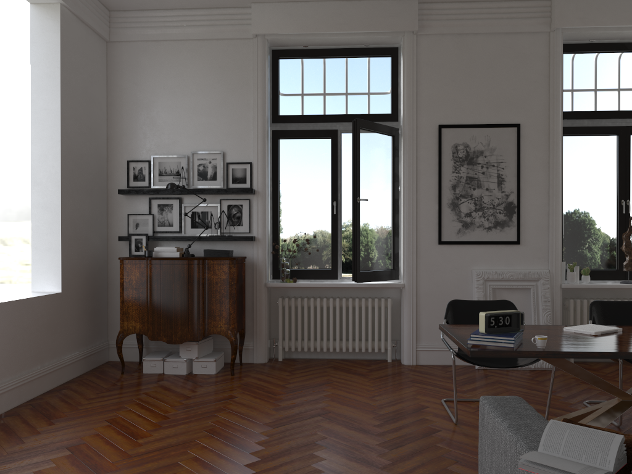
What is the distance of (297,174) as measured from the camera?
21.1 ft

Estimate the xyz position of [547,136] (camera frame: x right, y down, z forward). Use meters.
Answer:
(2.53, -1.24, 5.99)

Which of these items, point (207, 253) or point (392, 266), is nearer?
point (207, 253)

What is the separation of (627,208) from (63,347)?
20.3 feet

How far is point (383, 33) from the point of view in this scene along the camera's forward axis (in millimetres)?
6075

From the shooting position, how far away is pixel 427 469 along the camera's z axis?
10.7 ft

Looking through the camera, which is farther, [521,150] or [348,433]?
[521,150]

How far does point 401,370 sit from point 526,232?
2.03 meters

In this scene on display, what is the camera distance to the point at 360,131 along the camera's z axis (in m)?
5.88

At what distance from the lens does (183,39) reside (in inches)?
244

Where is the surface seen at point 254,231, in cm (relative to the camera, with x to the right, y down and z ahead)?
(-69, -19, 615)

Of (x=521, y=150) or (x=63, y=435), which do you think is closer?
(x=63, y=435)

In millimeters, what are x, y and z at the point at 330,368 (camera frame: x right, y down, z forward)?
(156, 1290, 5889)

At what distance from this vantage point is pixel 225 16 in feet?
20.1

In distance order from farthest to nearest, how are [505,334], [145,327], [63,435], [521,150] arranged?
[521,150]
[145,327]
[63,435]
[505,334]

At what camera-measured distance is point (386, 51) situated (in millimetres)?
6332

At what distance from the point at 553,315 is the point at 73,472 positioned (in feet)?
16.1

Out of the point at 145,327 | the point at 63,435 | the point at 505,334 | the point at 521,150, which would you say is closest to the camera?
the point at 505,334

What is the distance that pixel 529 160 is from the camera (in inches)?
236

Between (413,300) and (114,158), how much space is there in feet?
12.3

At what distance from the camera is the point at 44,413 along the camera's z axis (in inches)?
171

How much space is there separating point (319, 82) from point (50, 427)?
4.51m

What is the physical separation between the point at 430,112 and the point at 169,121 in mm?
2939
